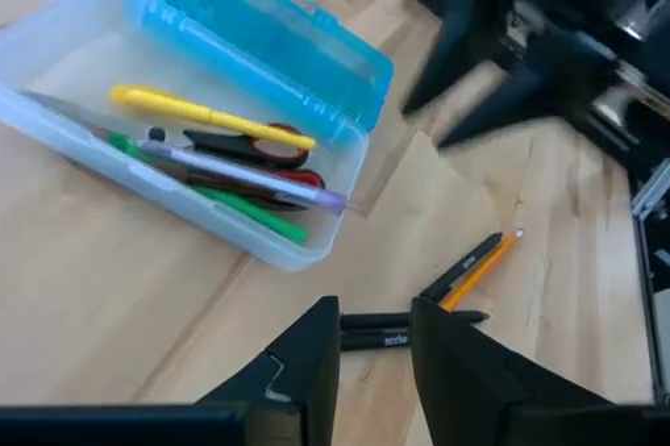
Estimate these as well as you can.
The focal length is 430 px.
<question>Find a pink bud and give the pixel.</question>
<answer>This photo doesn't show any pink bud.</answer>
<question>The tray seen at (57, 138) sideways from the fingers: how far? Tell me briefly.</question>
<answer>Just about 0.167 m left.</answer>
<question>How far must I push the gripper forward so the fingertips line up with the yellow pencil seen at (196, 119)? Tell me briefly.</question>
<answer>The yellow pencil seen at (196, 119): 0.196 m.</answer>
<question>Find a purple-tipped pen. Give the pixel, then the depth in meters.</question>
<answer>(257, 178), 0.271 m</answer>
